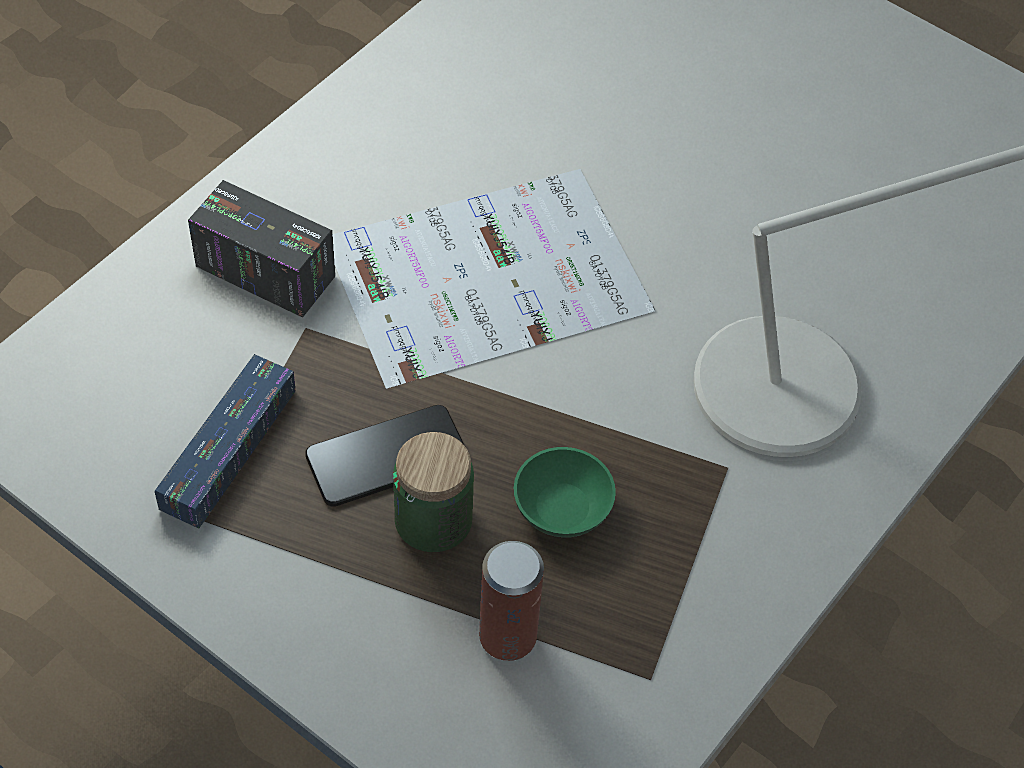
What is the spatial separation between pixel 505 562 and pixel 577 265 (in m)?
0.465

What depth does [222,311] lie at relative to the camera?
6.073 feet

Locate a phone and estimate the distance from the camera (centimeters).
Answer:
(370, 454), 174.5 centimeters

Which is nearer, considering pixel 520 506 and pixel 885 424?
pixel 520 506

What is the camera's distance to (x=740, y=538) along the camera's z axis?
1.717m

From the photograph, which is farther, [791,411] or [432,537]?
[791,411]

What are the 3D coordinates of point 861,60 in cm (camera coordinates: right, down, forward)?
(41.0, -37.9, 209.7)

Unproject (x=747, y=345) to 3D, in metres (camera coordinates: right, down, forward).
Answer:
(0.241, -0.039, 1.828)

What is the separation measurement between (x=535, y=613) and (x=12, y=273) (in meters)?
1.351

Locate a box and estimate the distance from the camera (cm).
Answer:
[262, 248], 180.2 cm

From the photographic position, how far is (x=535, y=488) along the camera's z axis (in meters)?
1.730

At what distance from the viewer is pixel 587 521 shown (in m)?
1.712

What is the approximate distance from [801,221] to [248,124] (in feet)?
4.693

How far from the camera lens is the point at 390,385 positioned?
1.803 m

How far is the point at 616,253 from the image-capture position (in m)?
1.913

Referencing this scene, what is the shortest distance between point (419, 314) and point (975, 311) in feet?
1.923

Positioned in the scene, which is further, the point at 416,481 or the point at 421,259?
the point at 421,259

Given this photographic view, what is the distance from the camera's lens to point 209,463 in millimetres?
1700

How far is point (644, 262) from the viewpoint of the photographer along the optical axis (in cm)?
191.0
